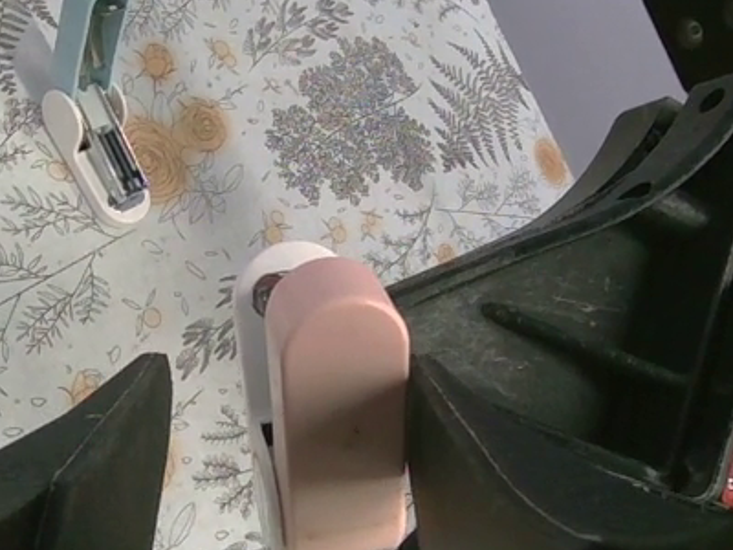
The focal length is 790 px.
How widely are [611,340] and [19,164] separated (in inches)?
9.93

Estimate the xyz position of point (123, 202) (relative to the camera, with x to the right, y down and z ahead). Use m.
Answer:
(-0.109, -0.032, 0.343)

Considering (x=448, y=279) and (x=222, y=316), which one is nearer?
(x=448, y=279)

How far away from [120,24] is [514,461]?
0.277 m

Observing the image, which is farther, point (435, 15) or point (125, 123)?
point (435, 15)

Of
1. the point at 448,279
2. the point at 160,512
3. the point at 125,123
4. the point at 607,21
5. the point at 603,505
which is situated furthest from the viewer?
the point at 607,21

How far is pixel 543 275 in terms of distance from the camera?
7.26 inches

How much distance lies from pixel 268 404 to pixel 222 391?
23.0 cm

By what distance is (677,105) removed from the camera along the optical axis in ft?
0.709

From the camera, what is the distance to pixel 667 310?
0.191 meters

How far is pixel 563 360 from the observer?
0.611ft

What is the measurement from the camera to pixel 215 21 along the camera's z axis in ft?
1.394

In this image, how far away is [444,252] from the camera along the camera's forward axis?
51.2cm

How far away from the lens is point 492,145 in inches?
23.01

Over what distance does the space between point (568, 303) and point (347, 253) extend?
27.0 cm

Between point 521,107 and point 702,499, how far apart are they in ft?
1.616

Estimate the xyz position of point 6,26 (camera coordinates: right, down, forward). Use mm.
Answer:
(-161, -111, 336)

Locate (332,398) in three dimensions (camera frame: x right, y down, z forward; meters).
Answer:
(-0.006, 0.021, 0.134)

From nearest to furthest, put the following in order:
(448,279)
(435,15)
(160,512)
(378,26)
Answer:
(448,279) < (160,512) < (378,26) < (435,15)

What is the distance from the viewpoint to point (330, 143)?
1.522 ft

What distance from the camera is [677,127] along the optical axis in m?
0.202

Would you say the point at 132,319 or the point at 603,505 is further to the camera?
the point at 132,319
